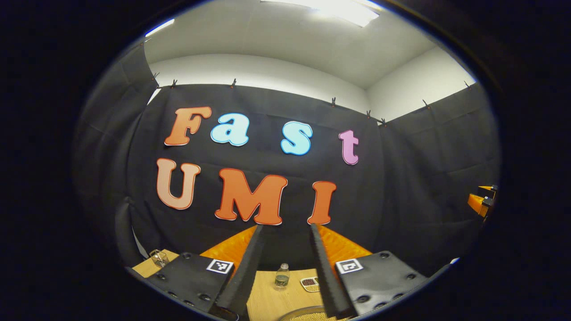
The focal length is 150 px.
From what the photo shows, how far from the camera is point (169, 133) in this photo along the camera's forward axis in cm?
55.3

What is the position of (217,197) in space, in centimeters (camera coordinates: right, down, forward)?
(-30.3, 17.5, 57.5)

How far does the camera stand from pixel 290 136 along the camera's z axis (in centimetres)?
65.6

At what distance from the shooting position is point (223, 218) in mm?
573

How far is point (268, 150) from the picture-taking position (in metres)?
0.635

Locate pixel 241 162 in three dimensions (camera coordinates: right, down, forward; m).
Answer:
(-0.191, -0.002, 0.603)

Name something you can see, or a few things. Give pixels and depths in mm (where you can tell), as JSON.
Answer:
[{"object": "wooden table", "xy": [267, 298]}, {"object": "black cloth wall", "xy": [401, 178], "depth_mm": 637}, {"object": "clear glass", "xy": [159, 257]}, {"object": "small clear bottle", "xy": [282, 274]}, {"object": "small dish", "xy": [310, 283]}]

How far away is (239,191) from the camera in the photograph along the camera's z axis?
58.0 centimetres

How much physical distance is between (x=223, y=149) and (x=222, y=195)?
9.23 inches

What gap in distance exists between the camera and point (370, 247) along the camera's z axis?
0.638 m

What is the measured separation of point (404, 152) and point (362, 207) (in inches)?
18.31

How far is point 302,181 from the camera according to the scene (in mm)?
620

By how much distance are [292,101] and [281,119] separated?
155 mm

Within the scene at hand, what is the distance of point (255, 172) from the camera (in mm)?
601

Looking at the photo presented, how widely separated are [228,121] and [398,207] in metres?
1.131
